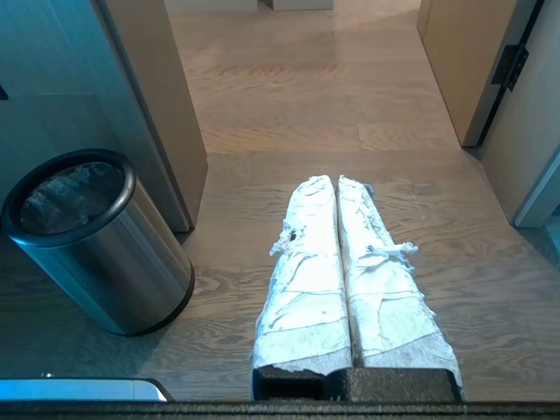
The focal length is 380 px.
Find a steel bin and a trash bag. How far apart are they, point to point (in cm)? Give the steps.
Steel bin: at (107, 274), depth ≈ 63.0 cm
Trash bag: at (69, 195), depth ≈ 69.0 cm
Gap in the image plane ≈ 17.0 cm
Depth gap = 69.0 - 63.0 = 6.0 cm
Straight-line distance = √(gap in the image plane² + depth gap²) = √(17.0² + 6.0²) = 18.0 cm
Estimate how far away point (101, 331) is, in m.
0.804
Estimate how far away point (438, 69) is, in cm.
135.1
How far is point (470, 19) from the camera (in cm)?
105.8
